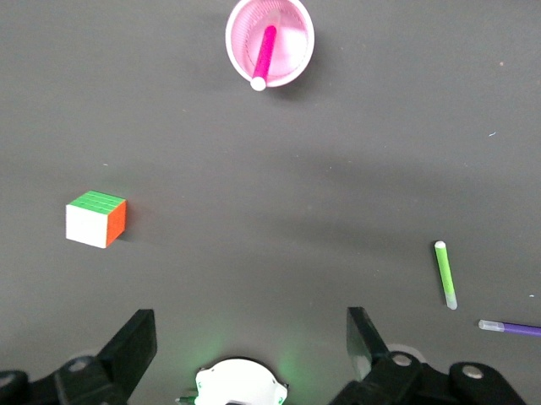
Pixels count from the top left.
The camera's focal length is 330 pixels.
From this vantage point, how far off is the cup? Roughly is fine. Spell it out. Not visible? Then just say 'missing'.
forty centimetres
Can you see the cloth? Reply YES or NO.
NO
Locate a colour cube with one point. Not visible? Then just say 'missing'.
[95, 219]
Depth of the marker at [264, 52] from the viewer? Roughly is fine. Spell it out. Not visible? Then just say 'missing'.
thirty-four centimetres
